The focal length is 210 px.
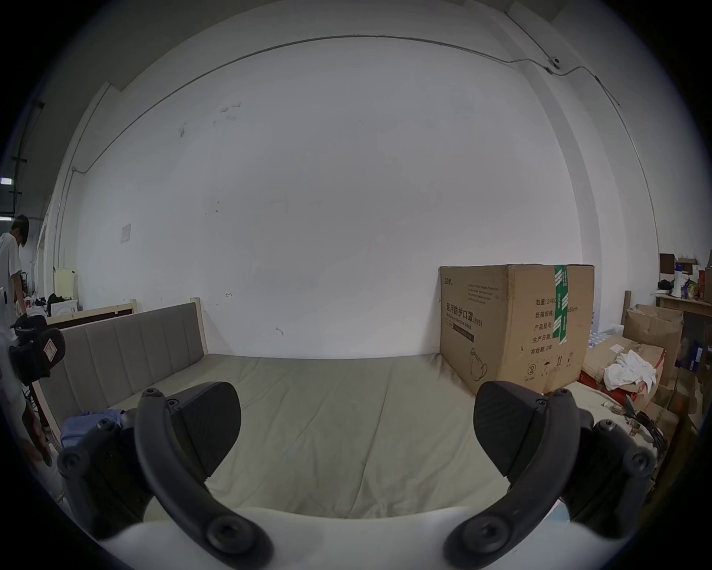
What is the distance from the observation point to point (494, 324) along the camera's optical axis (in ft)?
1.92

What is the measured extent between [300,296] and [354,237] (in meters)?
0.44

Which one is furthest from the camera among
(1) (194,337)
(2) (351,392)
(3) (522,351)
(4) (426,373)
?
(1) (194,337)

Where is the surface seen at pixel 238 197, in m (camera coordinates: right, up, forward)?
(-0.738, 0.553, 1.117)

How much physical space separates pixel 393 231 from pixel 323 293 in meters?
0.51

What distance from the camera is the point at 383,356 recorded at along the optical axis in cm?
115.3

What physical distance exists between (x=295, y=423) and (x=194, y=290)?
115.2 cm

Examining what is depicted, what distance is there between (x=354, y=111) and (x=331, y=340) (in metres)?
1.44

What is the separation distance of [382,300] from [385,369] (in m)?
0.37

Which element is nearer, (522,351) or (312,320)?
(522,351)

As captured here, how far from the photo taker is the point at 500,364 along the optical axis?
53.6 centimetres

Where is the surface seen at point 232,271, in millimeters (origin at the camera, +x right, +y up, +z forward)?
(-752, 87, 1145)

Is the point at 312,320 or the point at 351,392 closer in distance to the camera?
the point at 351,392

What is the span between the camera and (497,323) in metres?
0.57

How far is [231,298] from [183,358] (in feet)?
1.60

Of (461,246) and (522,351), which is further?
(461,246)

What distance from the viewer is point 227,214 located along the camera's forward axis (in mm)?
1124

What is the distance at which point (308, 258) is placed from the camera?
1.13 m

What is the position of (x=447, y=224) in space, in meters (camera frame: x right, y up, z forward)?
(0.520, 0.344, 1.094)

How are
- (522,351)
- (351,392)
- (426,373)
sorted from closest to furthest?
(522,351) → (351,392) → (426,373)

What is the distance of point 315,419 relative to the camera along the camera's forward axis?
0.60 m

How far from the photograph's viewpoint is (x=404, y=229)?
111.1 cm

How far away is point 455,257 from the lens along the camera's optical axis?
110.1 cm
